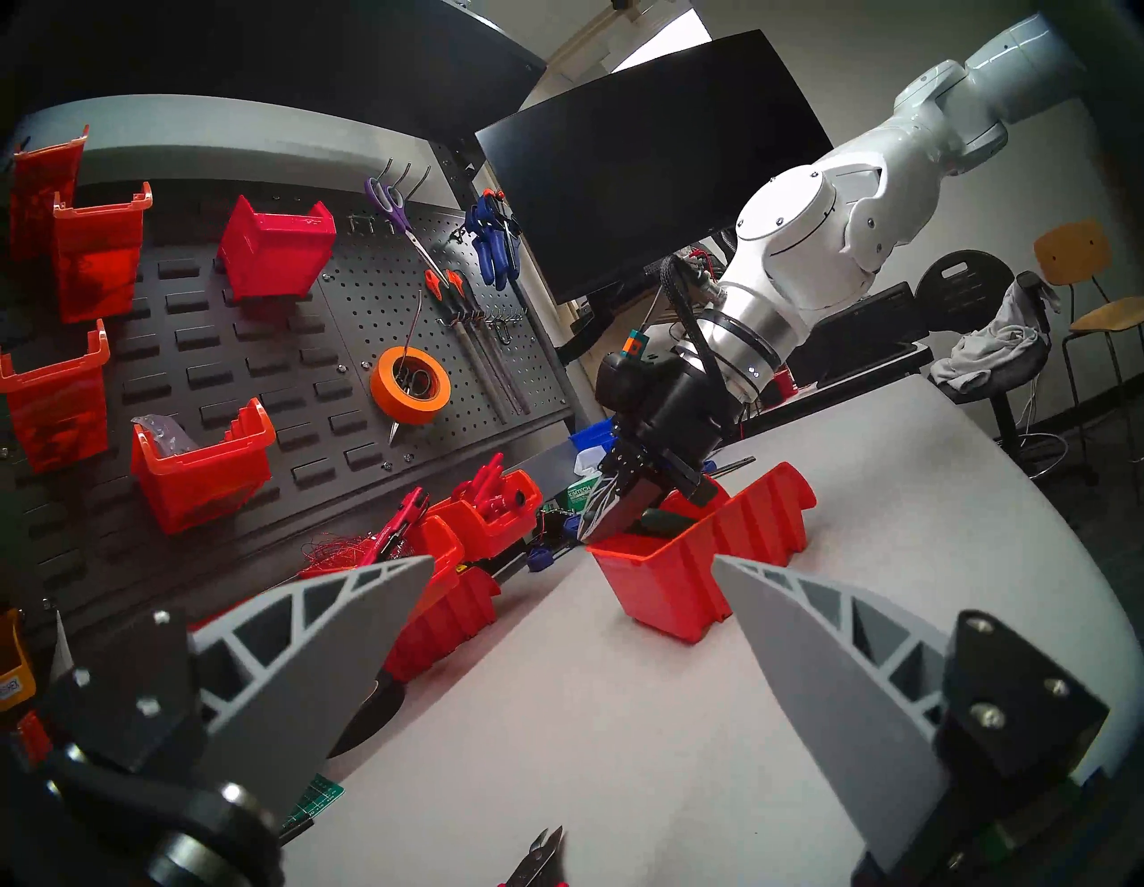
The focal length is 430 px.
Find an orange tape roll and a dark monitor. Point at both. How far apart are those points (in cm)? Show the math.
Orange tape roll: at (403, 407), depth ≈ 59.4 cm
Dark monitor: at (641, 161), depth ≈ 72.3 cm
Offset across the image ≈ 57.5 cm
Depth offset = 72.3 − 59.4 = 12.9 cm
Total distance = √(offset across the image² + depth offset²) = √(57.5² + 12.9²) = 58.9 cm
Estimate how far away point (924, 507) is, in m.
0.299
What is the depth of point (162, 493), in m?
0.285
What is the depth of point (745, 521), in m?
0.312
